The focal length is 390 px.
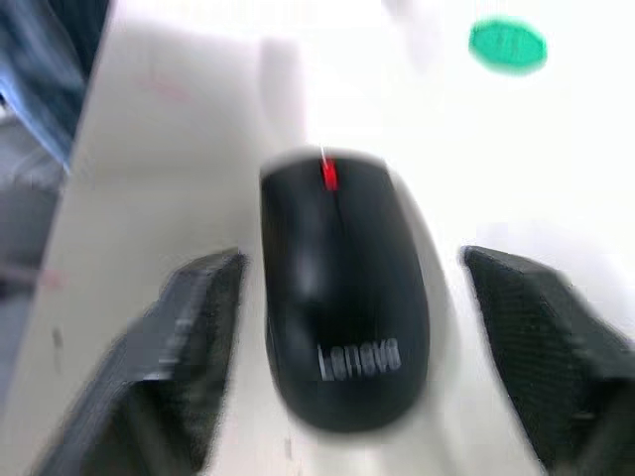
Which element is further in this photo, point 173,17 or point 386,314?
point 173,17

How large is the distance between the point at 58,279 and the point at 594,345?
18.1 cm

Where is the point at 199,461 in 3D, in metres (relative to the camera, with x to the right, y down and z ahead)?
(-0.020, 0.039, 0.067)

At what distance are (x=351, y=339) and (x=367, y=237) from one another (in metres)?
0.040

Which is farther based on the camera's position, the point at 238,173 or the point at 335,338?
the point at 238,173

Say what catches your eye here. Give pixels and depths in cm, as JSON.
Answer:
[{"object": "green disc", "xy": [506, 45], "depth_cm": 23.5}]

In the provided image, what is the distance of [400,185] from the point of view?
0.186 meters

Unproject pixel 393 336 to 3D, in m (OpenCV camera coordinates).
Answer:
(0.025, 0.034, 0.129)

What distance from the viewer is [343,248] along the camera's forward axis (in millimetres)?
142

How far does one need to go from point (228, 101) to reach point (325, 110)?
52mm

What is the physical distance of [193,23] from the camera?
0.239 meters

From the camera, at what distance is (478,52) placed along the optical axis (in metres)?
0.232

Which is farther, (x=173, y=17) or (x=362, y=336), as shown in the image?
(x=173, y=17)

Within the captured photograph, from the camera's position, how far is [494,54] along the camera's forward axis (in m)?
0.231

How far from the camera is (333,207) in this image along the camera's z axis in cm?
15.2

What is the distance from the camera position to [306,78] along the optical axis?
21.9cm

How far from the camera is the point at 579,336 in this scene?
6.2cm

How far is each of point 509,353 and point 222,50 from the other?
0.221 metres
